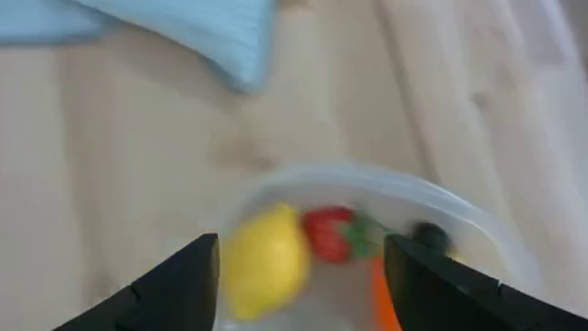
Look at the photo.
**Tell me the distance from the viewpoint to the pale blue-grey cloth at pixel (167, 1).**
Approximately 24.3 cm.

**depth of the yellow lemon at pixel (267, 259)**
Approximately 19.0 cm.

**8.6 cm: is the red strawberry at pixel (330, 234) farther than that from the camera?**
Yep.

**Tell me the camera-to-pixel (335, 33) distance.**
Approximately 26.4 cm.

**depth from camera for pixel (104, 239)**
Approximately 23.2 cm.

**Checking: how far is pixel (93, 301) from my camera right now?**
Approximately 22.4 cm.

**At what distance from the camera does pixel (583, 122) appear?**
Approximately 25.4 cm.

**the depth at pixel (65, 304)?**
Approximately 22.3 cm.

